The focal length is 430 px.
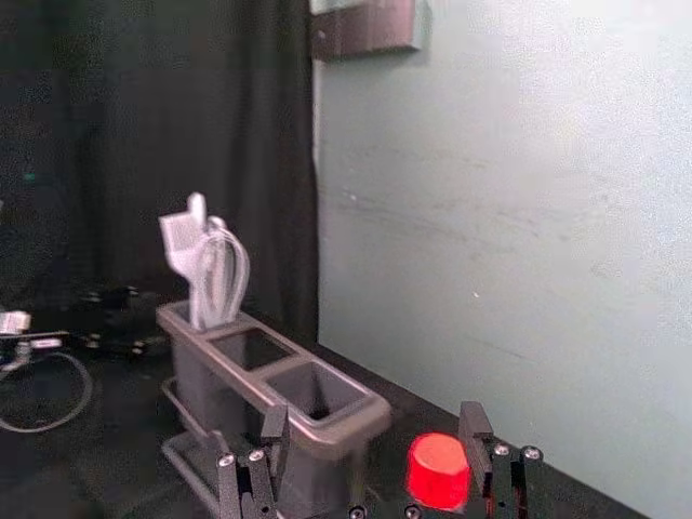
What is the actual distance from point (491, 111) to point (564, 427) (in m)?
0.562

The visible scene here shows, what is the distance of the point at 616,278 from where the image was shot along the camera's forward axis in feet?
2.096

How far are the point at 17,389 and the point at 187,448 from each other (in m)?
0.254

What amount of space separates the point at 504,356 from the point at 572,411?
0.459 feet

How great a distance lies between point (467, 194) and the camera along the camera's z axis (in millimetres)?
781

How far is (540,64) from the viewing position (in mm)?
654

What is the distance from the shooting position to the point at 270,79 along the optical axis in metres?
0.925

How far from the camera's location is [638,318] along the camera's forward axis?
63.0 cm

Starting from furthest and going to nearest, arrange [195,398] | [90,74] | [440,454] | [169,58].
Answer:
[169,58], [90,74], [195,398], [440,454]

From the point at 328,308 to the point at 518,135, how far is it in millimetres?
625

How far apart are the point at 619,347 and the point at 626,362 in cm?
2.5

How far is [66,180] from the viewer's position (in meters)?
0.763

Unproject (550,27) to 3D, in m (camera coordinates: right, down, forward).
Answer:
(0.309, -0.351, 0.634)

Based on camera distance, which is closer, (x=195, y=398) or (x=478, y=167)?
(x=195, y=398)

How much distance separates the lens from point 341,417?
0.248m

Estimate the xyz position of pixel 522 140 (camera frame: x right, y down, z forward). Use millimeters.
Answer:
(291, -198, 694)

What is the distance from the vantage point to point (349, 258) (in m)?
1.023

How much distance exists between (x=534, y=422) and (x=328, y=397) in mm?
626

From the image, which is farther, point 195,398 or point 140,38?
point 140,38

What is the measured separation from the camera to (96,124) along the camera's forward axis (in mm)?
780

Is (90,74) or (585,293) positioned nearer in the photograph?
(585,293)

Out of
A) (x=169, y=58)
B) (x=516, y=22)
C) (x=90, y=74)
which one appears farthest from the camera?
(x=169, y=58)

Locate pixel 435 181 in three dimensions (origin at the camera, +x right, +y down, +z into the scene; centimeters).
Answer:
(17.3, -15.4, 82.2)
